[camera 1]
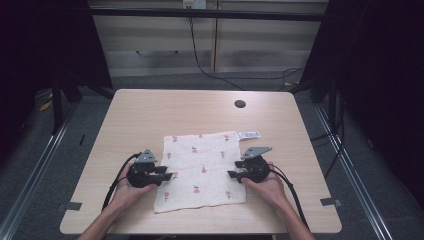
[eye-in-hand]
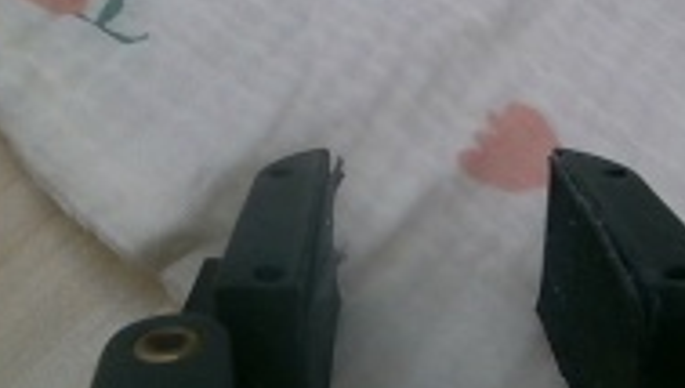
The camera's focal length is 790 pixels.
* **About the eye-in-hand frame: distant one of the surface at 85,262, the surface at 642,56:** The surface at 642,56
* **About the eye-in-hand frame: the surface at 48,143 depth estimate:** 102 millimeters
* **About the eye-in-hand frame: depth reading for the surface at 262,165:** 102 millimeters
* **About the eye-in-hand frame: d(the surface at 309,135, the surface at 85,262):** 34 millimeters
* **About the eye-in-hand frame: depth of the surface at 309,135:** 104 millimeters
